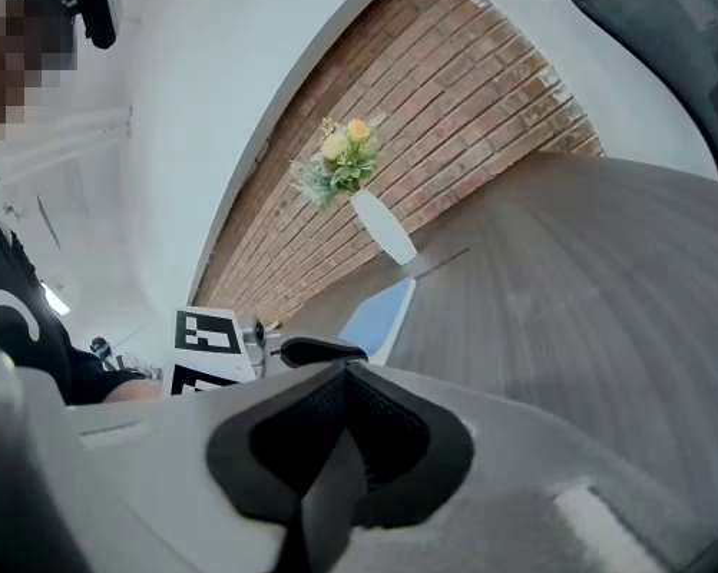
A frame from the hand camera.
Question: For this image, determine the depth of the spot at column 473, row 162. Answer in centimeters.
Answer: 54.8 cm.

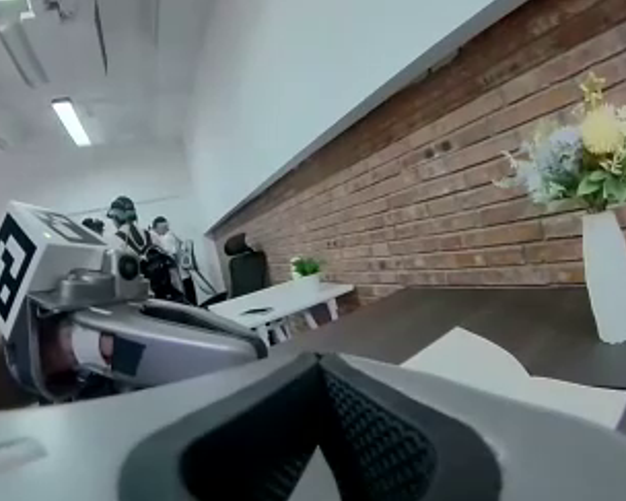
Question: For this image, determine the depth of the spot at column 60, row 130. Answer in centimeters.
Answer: 333.0 cm.

